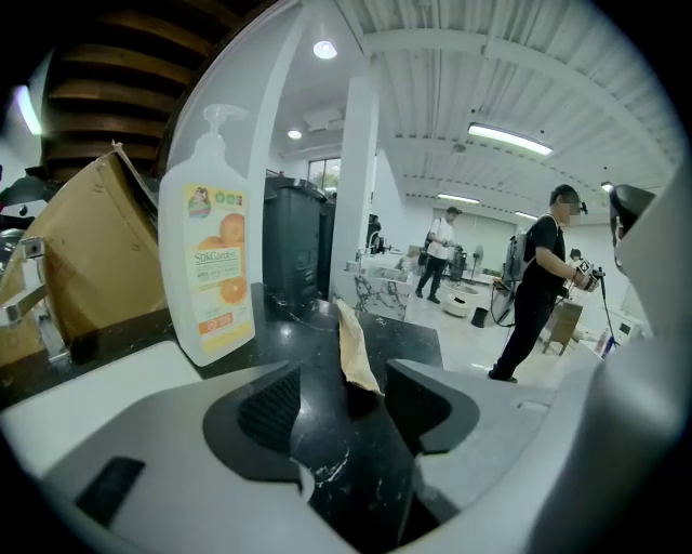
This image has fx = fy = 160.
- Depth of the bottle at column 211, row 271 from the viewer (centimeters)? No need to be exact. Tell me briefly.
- Maybe 15 cm.
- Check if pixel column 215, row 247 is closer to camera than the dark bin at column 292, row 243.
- Yes.
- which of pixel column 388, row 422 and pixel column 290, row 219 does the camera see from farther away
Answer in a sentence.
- Pixel column 290, row 219 is farther.
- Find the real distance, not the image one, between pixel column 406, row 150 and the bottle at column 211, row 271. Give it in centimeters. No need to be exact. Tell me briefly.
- 362 cm or so.
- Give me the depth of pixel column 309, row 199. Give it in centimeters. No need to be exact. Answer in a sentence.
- I'd estimate 105 cm.
